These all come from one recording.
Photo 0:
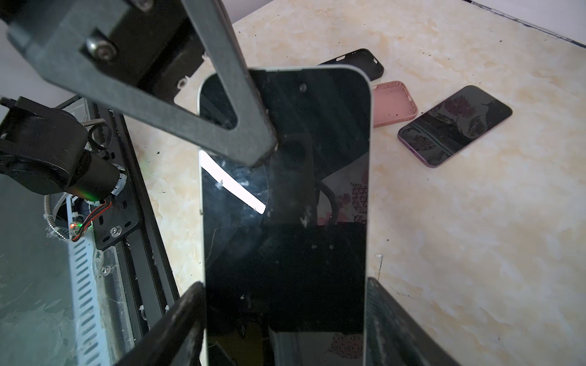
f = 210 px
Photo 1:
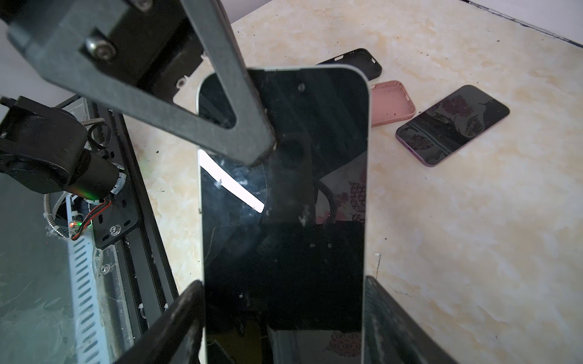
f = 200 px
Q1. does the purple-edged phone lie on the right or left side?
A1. Right

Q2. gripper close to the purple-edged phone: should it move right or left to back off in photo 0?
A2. Left

